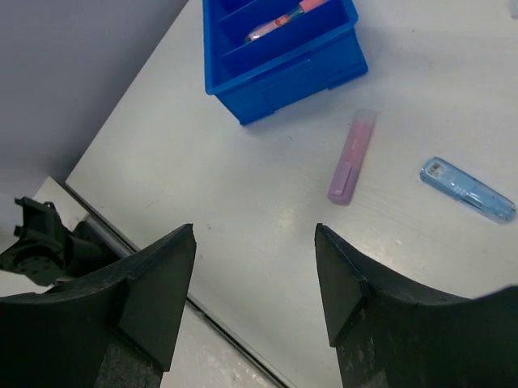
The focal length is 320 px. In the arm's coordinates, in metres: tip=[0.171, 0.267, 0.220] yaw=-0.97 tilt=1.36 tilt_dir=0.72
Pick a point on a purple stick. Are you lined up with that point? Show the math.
Purple stick: pixel (353, 155)
Spot straight below the gripper: (357, 292)
Error right in the picture ≈ 0.016 m
Error up in the picture ≈ 0.145 m
Picture right, in the arm's axes = (cos(yaw), sin(yaw)) = (cos(-0.97), sin(-0.97)) = (0.565, -0.825)
Picture up, in the arm's axes = (-sin(yaw), cos(yaw)) = (0.825, 0.565)
Move = error right × picture right + error up × picture up = 0.016 × (0.565, -0.825) + 0.145 × (0.825, 0.565) = (0.129, 0.069) m
Goal = tip + move = (0.171, 0.267) + (0.129, 0.069) = (0.300, 0.336) m
Length of the move = √(0.129² + 0.069²) = 0.146 m
Lined up (within 0.02 m)? 0.146 ≥ 0.02, so no
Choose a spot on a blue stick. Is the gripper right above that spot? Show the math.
Blue stick: pixel (467, 190)
Spot straight below the gripper: (357, 292)
Error right in the picture ≈ 0.113 m
Error up in the picture ≈ 0.082 m
Picture right, in the arm's axes = (cos(yaw), sin(yaw)) = (cos(-0.97), sin(-0.97)) = (0.565, -0.825)
Picture up, in the arm's axes = (-sin(yaw), cos(yaw)) = (0.825, 0.565)
Move = error right × picture right + error up × picture up = 0.113 × (0.565, -0.825) + 0.082 × (0.825, 0.565) = (0.131, -0.047) m
Goal = tip + move = (0.171, 0.267) + (0.131, -0.047) = (0.302, 0.220) m
Length of the move = √(0.131² + (-0.047)²) = 0.139 m
Lined up (within 0.02 m)? 0.139 ≥ 0.02, so no
